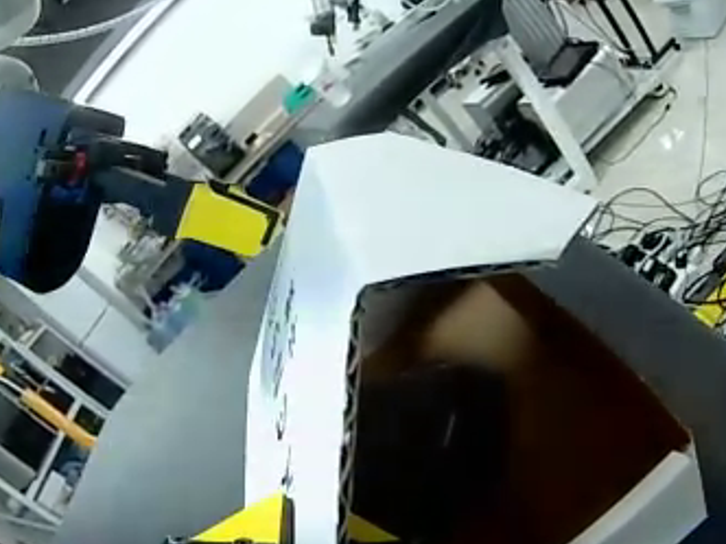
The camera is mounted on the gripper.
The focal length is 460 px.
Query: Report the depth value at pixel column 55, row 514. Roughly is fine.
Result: Roughly 2.2 m.
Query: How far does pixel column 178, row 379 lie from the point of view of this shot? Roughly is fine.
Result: Roughly 0.5 m.
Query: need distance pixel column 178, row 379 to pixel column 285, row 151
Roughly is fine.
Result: Roughly 4.1 m.
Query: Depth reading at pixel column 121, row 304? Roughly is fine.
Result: Roughly 4.3 m.
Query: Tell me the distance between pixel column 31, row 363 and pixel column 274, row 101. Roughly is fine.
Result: Roughly 3.4 m.
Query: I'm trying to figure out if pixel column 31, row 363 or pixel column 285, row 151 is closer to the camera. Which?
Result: Pixel column 31, row 363.
